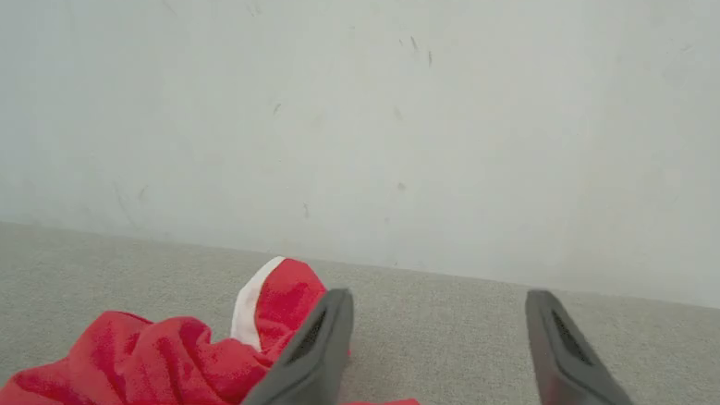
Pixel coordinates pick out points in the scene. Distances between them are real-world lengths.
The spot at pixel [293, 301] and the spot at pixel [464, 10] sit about 367 millimetres from each other.
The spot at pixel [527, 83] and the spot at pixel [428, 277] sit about 242 millimetres from each other.
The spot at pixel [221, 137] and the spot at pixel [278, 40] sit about 145 millimetres from each other.
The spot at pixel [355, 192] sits 594 millimetres from the camera.
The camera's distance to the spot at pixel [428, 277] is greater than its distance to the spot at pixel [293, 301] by 169 millimetres.
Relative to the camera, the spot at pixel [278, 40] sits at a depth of 549 millimetres.
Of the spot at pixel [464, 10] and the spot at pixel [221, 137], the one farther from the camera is the spot at pixel [221, 137].
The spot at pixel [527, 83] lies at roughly 490 millimetres from the camera.
